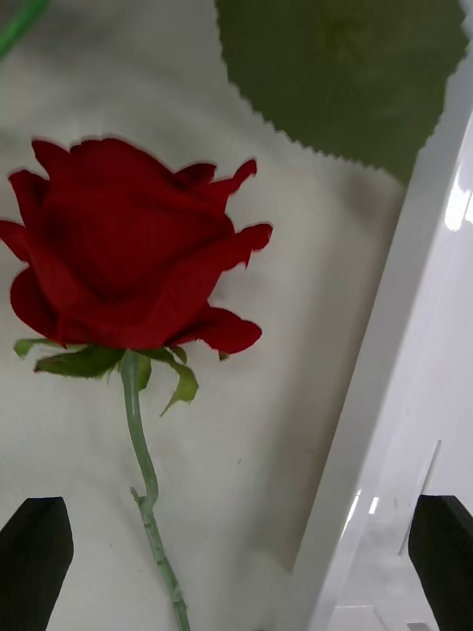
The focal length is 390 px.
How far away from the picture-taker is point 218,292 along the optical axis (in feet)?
0.56

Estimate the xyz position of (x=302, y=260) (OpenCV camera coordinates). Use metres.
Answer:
(0.032, -0.026, 0.177)

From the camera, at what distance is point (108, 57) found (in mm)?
140

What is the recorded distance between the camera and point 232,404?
0.18 meters

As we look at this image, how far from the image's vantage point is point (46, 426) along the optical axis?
0.16m

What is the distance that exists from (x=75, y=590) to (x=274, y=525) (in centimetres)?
10.2

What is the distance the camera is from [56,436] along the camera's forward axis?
0.541 ft

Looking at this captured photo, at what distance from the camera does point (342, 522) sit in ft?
0.55

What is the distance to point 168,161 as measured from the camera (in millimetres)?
154

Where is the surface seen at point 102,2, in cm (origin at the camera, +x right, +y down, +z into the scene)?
(-4.6, -11.2, 13.6)

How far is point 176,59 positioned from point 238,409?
149mm

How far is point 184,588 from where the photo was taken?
0.20m

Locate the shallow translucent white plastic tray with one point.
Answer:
(415, 375)

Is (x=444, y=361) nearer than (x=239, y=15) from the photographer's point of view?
No

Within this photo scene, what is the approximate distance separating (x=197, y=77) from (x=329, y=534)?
20.2 cm

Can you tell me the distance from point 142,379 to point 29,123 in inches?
4.24

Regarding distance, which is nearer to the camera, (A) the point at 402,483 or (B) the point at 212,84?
(B) the point at 212,84
